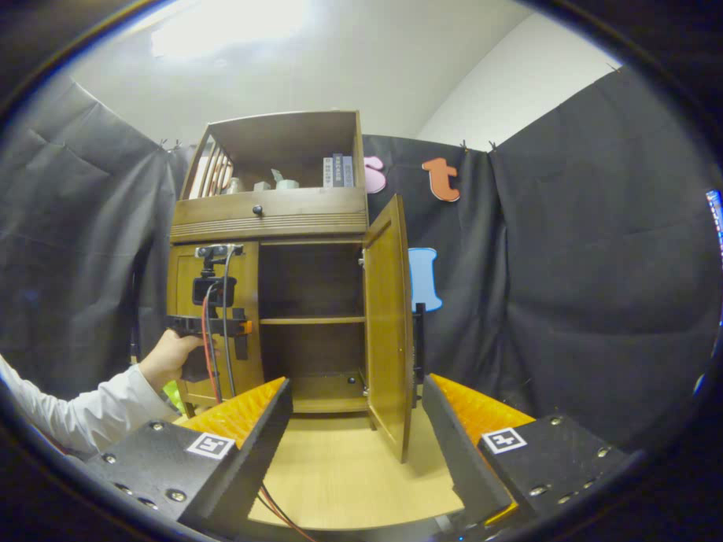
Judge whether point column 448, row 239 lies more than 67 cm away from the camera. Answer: yes
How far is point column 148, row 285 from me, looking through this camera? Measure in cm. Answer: Around 82.5 cm.
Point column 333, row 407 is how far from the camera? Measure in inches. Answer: Roughly 25.9 in from the viewpoint.
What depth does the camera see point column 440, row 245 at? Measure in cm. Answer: Approximately 111.1 cm.
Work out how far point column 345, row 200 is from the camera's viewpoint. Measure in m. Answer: Maybe 0.664 m.
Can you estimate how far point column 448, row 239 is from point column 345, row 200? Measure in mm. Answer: About 640 mm.
